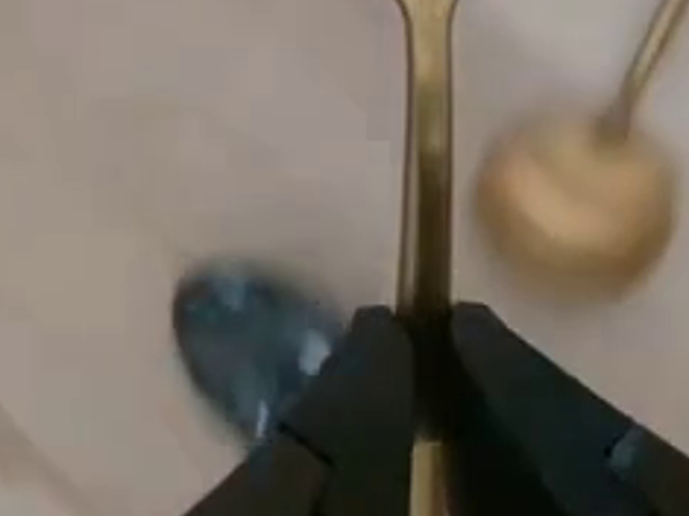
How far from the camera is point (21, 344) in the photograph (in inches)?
11.50

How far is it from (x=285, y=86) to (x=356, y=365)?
19.3cm

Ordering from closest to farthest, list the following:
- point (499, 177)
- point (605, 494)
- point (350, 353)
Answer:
point (605, 494) < point (350, 353) < point (499, 177)

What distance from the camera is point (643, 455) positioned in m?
0.070

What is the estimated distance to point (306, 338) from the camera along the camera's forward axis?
10.04 inches

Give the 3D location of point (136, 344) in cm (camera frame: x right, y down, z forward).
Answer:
(-6.2, 2.5, 28.3)

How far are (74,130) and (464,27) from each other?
0.402 feet

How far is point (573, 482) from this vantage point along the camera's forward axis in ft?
0.217

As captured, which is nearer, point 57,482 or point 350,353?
point 350,353

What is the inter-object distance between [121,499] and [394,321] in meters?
0.208

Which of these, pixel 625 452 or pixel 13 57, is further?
pixel 13 57

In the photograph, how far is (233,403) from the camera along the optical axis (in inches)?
10.12

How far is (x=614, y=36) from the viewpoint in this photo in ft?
0.810

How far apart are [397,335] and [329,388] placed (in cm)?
1.5

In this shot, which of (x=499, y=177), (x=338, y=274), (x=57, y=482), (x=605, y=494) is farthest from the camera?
(x=57, y=482)

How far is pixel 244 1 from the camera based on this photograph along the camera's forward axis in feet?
0.893

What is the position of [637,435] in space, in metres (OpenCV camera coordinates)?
(0.022, 0.013, 0.074)

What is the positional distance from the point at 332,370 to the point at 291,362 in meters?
0.168

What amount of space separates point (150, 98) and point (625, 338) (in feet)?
0.498

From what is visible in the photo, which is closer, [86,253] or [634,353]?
[634,353]

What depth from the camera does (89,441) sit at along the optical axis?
28.7cm

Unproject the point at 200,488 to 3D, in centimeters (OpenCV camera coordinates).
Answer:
(-4.2, 6.6, 27.8)

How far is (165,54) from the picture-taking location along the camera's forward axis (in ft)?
0.914
